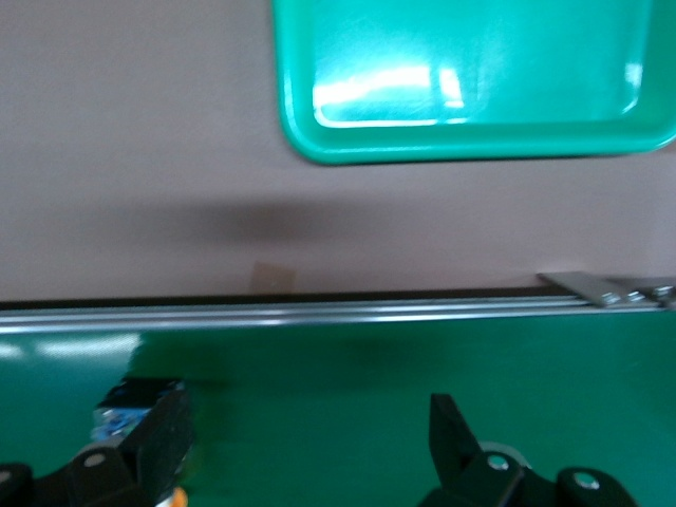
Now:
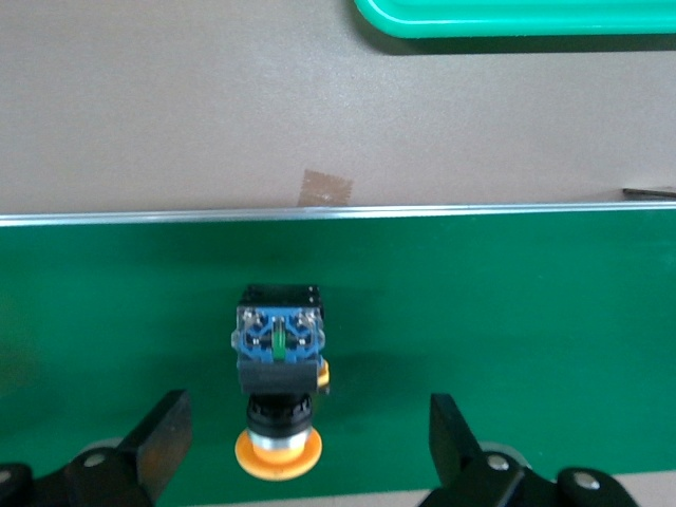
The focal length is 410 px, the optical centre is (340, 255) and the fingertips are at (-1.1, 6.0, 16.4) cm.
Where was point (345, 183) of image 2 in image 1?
[289, 272]
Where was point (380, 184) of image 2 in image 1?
[320, 272]
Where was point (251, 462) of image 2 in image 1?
out of view
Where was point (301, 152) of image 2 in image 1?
[251, 247]
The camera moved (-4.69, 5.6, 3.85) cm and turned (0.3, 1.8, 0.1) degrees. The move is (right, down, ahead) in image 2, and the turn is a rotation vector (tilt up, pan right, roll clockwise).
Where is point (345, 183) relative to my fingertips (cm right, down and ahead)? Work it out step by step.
Match in image 1: (289, 272)
Lens distortion: small
With the camera's turn undone = (289, 272) rotated by (-0.3, -1.8, -0.1) degrees = (276, 274)
Parallax in y = 274 - 183 = 91 px
Pixels from centre = 274 - 255 = 19 px
Depth = (focal length × move down - pixels from centre × move ahead) / parallax = (410 × 5.6 - 19 × 3.85) / 91 = (2296 - 73.15) / 91 = 2222.85 / 91 = 24.4 cm
Right of the camera = (x - centre x) × depth / focal length = (345 - 340) × 24.4 / 410 = 0.3 cm
Down from the camera = (y - centre y) × depth / focal length = (183 - 255) × 24.4 / 410 = -4.3 cm
From the fingertips = (right, down, depth) - fingertips = (0.3, -4.3, 24.4) - (-1.1, 6.0, 16.4) = (1.4, -10.3, 8.0) cm
If I closed now, would that point be between the fingertips? no
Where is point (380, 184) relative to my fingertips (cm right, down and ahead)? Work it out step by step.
Match in image 1: (320, 272)
Lens distortion: small
With the camera's turn undone = (320, 272) rotated by (-0.3, -1.8, -0.1) degrees = (307, 274)
Parallax in y = 274 - 184 = 90 px
Pixels from centre = 274 - 255 = 19 px
Depth = (focal length × move down - pixels from centre × move ahead) / parallax = (410 × 5.6 - 19 × 3.85) / 90 = (2296 - 73.15) / 90 = 2222.85 / 90 = 24.7 cm
Right of the camera = (x - centre x) × depth / focal length = (380 - 340) × 24.7 / 410 = 2.4 cm
Down from the camera = (y - centre y) × depth / focal length = (184 - 255) × 24.7 / 410 = -4.3 cm
From the fingertips = (right, down, depth) - fingertips = (2.4, -4.3, 24.7) - (-1.1, 6.0, 16.4) = (3.5, -10.3, 8.3) cm
If I closed now, would that point be between the fingertips? no
